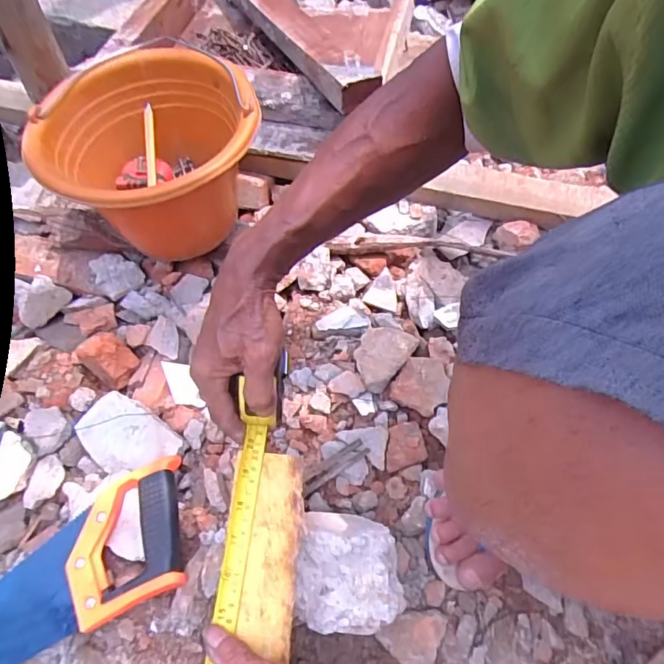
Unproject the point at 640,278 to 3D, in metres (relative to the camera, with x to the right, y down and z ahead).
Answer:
(0.065, -0.011, 0.106)

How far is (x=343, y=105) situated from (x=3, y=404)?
20.83 inches

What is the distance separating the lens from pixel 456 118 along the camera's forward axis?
35.5cm

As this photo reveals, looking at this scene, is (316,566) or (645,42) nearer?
(645,42)

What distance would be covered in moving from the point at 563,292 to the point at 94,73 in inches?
24.69

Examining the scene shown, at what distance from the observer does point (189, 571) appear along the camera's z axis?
47.0cm

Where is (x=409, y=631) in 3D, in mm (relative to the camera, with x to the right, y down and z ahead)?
(70, 269, 453)

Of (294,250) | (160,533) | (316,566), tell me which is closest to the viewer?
(294,250)

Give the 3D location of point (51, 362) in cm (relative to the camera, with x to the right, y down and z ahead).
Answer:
(-34.5, 3.7, 61.9)

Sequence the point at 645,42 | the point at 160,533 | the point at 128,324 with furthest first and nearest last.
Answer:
the point at 128,324 > the point at 160,533 > the point at 645,42

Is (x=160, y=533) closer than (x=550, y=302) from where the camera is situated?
No

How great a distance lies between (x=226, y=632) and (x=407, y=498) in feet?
0.744

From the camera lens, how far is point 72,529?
0.498 meters

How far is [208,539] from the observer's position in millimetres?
503

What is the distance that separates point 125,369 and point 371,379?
11.58 inches

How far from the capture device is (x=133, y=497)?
20.34 inches

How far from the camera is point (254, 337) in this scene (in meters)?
0.365

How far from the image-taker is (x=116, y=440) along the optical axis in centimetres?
55.3

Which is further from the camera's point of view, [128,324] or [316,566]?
[128,324]

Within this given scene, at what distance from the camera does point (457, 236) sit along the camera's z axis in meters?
0.690

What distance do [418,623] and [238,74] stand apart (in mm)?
594

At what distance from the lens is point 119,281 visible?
2.185 ft
